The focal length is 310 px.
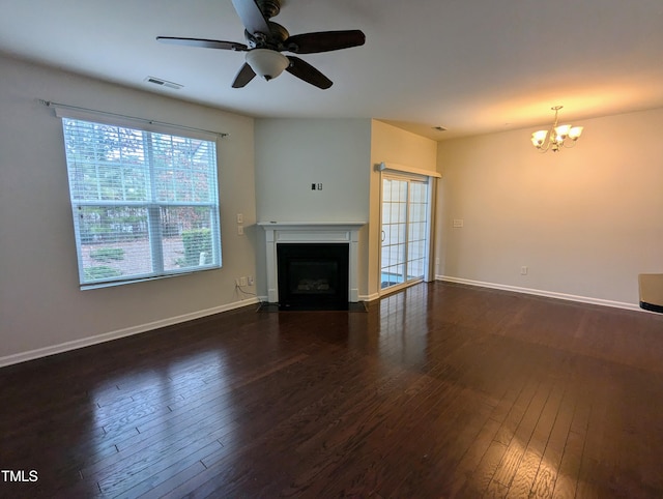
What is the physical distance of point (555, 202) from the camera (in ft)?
15.5

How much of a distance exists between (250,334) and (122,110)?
8.98ft

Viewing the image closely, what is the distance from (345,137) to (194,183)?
217 cm

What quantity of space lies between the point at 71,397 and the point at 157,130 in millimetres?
2703

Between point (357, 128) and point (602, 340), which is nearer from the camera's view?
point (602, 340)

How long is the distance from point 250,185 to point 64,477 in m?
3.50

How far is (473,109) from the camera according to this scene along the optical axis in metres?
3.91

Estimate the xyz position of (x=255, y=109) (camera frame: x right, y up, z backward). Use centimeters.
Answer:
(-97, 179, -392)

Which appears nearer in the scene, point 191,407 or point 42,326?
point 191,407

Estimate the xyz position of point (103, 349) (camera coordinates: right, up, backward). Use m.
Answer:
(-2.30, -1.01, -3.09)

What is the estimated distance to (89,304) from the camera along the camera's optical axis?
3.16 metres

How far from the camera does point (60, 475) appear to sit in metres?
1.62

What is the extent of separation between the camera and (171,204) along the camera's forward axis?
3.64 m

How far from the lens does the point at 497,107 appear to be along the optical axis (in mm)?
3824

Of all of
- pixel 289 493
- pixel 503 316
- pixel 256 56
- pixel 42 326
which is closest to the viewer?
pixel 289 493

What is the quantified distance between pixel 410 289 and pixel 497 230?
1810 millimetres

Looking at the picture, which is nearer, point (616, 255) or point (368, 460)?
point (368, 460)

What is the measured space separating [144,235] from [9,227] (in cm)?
105

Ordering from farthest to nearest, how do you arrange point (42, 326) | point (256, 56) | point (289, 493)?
point (42, 326) → point (256, 56) → point (289, 493)

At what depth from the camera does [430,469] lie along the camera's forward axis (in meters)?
1.65

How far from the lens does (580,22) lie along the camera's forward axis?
6.77ft

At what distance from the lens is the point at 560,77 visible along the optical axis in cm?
291

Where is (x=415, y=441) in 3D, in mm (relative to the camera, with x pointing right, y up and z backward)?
(509, -1158, -1852)
